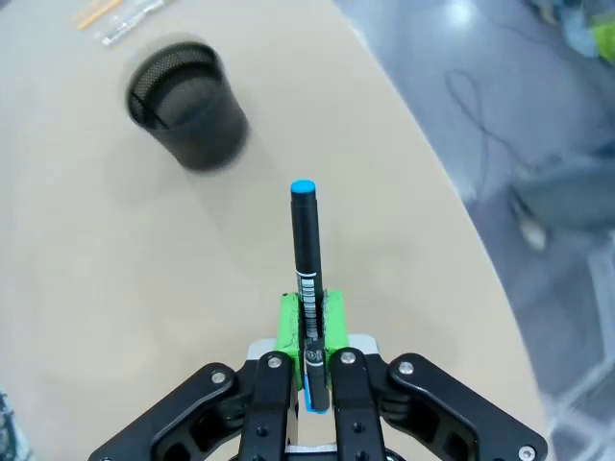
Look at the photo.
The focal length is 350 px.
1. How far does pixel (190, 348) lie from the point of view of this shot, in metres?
Pixel (190, 348) sits about 0.305m away.
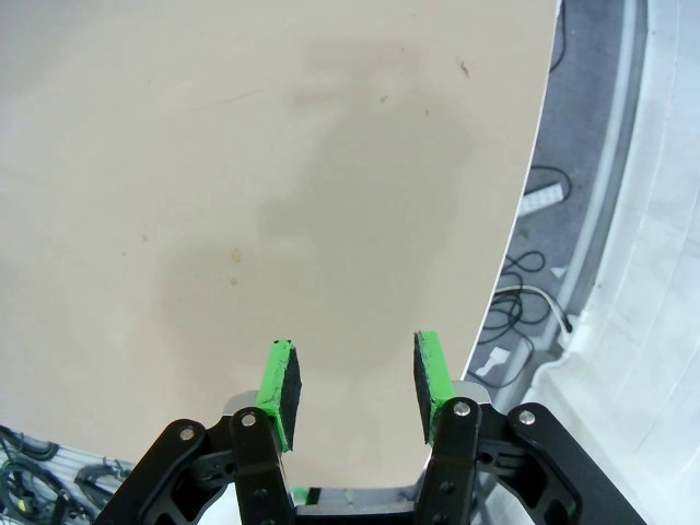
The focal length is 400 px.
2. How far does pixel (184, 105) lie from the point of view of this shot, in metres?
Pixel (184, 105) sits about 0.253m away.
